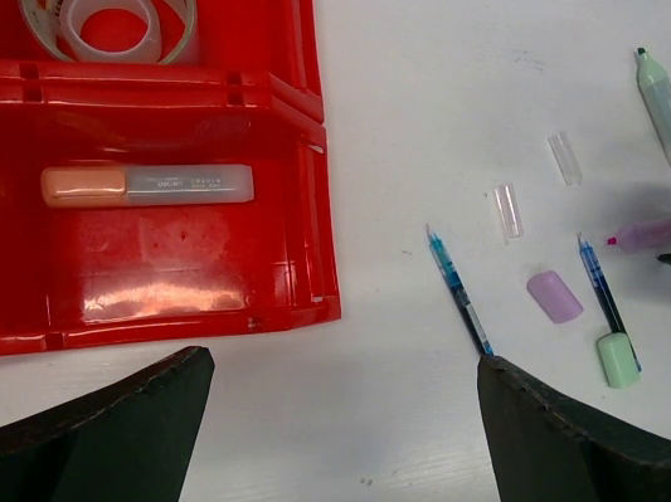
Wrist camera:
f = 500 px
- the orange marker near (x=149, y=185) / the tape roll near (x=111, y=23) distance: 103 mm
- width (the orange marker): 22 mm
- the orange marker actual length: 114 mm
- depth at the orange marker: 285 mm
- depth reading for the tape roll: 292 mm
